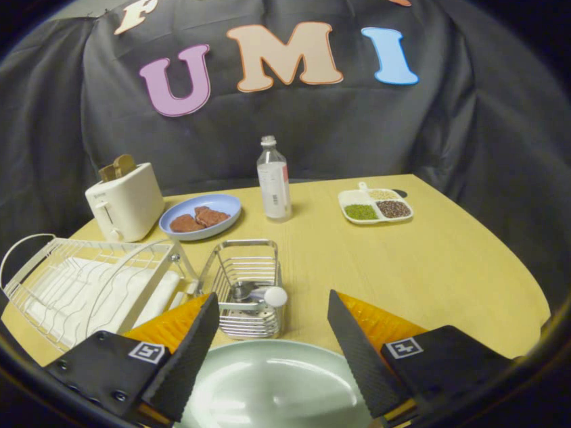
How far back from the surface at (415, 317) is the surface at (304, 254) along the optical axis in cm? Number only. 15.0
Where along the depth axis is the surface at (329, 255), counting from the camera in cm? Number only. 36.1
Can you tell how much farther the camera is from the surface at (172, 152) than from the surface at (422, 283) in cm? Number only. 45.1
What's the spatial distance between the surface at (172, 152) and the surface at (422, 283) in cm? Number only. 85.9
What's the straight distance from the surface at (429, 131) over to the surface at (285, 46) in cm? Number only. 61.2
